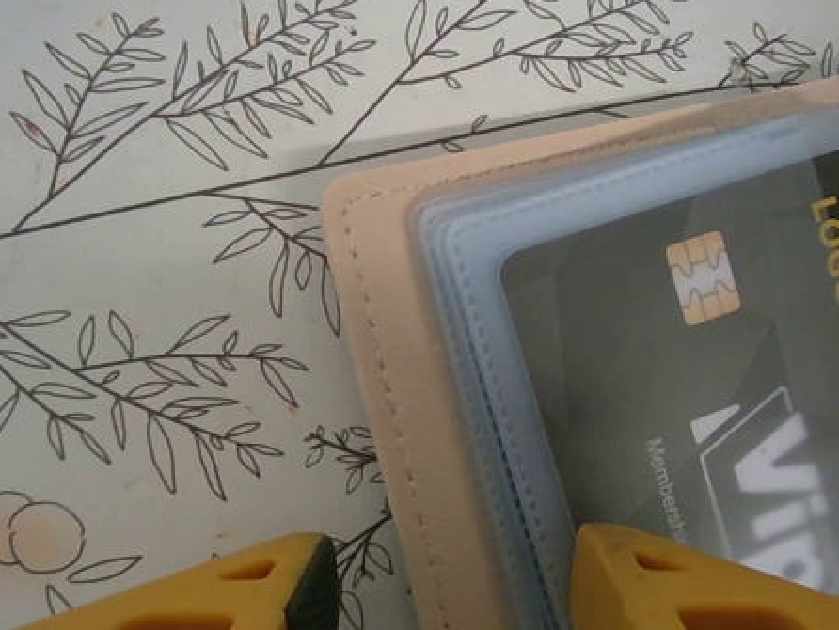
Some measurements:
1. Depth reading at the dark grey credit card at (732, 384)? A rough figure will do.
4in
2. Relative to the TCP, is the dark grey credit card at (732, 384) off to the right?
yep
